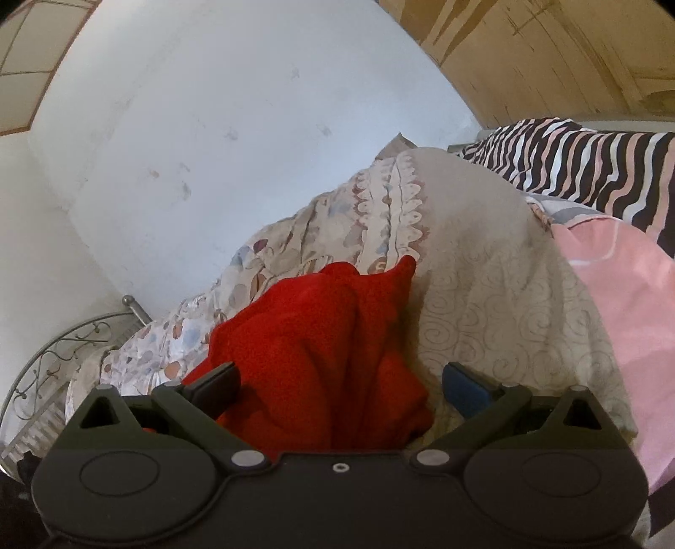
What depth would a depth sensor at the camera report for the white wall at (232, 127)? Tell me briefly.

Estimated at 53.1 in.

Work out how far the white wall at (232, 127) is from the cream swirl-patterned blanket at (485, 296). Tell me briefly.

Estimated: 61.4 in.

what is distance of the cream swirl-patterned blanket at (485, 296) to the camera
Answer in a sentence.

I'd estimate 6.8 in.

For this image, determine the depth of point (441, 64). Answer in a sentence.

Its depth is about 41.5 in.

Guess how far point (372, 105) is from the lens. Answer in a sentence.

That's 48.9 in.

